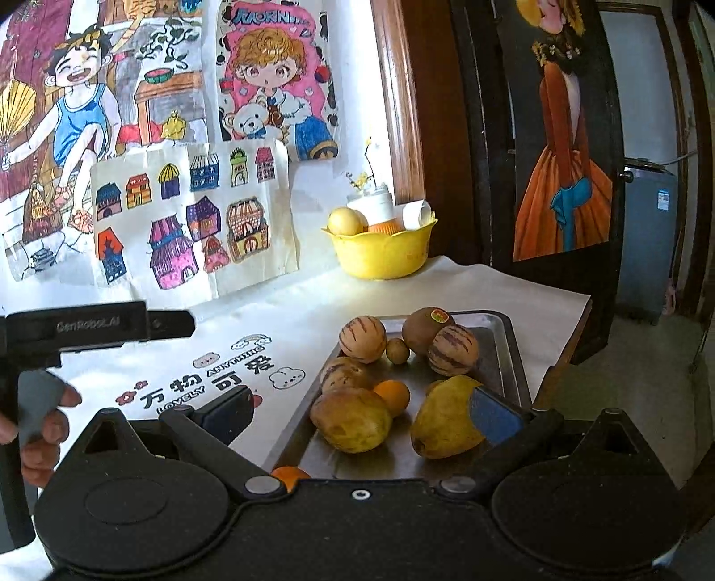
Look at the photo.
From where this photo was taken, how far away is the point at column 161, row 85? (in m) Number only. 0.364
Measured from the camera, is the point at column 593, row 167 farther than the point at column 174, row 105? Yes.
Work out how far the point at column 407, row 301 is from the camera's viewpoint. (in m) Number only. 0.511
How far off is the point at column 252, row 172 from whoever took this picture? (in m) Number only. 0.521
